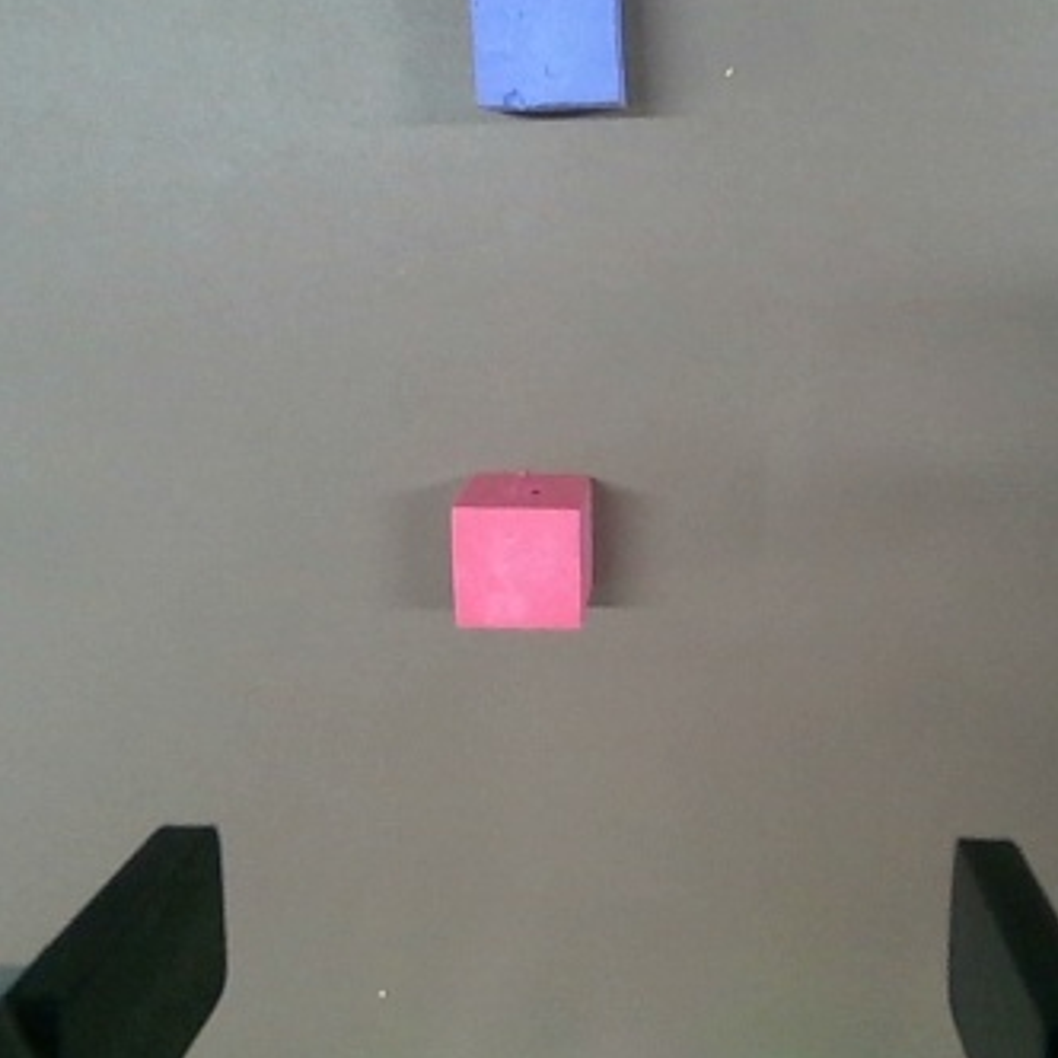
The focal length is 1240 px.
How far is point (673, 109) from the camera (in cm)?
58.4
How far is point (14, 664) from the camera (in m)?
0.65
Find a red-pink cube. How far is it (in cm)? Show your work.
Pixel: (524, 552)
Edges: (522, 473), (522, 629)
Apparent size = 629 - 473 = 156 px
Actual size: about 7.7 cm
Depth = focal length * actual size / apparent size = 1240 * 7.7 / 156 = 61.2 cm
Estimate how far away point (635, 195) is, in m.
0.59
